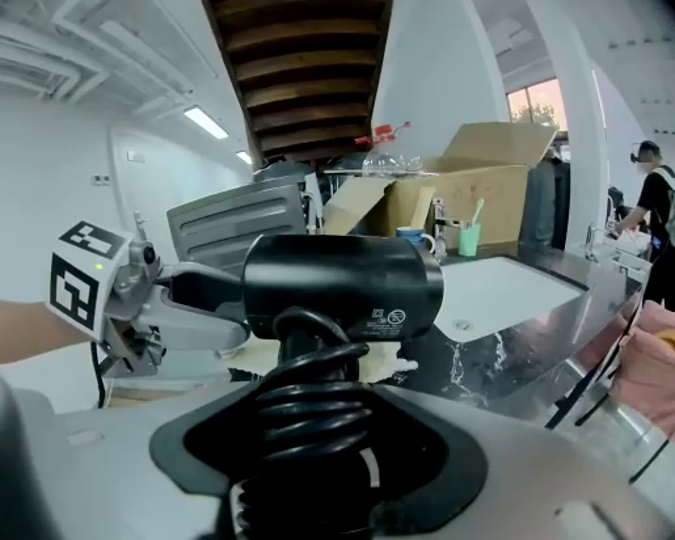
I'm wondering how far the spot at (283, 143) is from the black hair dryer at pixel (340, 285). (Unit: centimeters) Round it.
234 centimeters.
does the spot at (188, 324) exceed 7 centimeters in distance from the camera
Answer yes or no.
Yes.
For this image, determine the depth of the spot at (493, 341). (Unit: centimeters) Round it.
21 centimeters.
